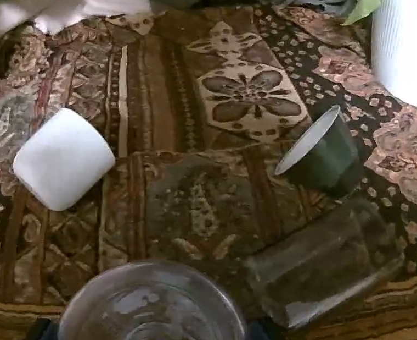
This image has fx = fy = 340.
**The green cup at (321, 159) is how far from the camera, in centimetres?**
23.5 cm

**How far apart, point to point, are the green cup at (321, 159) and the surface at (183, 242), in centimetres?**
11.9 cm

**Measure how far the surface at (177, 303) and the surface at (32, 207) are from each other. [centimetres]**
23.4 cm

**Compute the depth of the surface at (251, 204) in camera coordinates. [centimetres]**
26.9 cm

**Please tell me the depth of the surface at (183, 242) as seen from the camera. [centimetres]**
24.9 cm

**More than 10 cm between the camera and the surface at (333, 166)?**
yes

